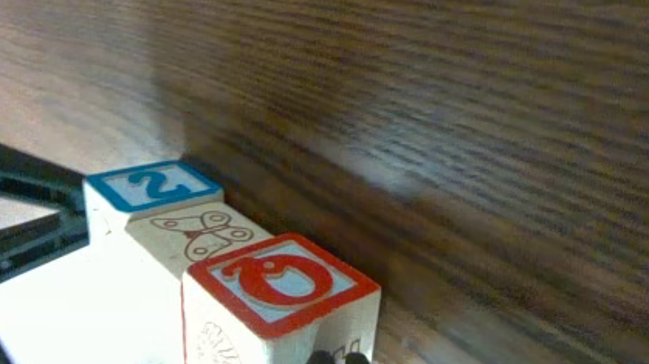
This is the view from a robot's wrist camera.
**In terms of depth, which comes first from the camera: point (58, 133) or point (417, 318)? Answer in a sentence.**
That would be point (417, 318).

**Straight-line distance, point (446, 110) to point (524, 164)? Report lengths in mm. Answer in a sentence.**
I'd say 17 mm.

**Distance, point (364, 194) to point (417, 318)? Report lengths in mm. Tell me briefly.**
approx 28 mm

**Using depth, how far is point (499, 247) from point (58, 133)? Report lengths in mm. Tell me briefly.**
About 226 mm, straight-line.

